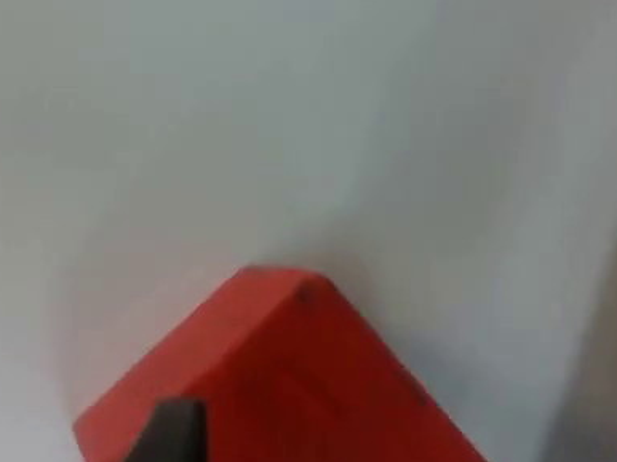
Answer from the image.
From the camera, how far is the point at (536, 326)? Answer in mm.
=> I'd estimate 218 mm.
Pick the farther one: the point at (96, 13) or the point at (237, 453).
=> The point at (96, 13) is further.
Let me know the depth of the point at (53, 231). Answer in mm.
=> About 189 mm.
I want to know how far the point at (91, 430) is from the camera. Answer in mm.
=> The point at (91, 430) sits about 174 mm away.
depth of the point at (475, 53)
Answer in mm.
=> 216 mm or so.
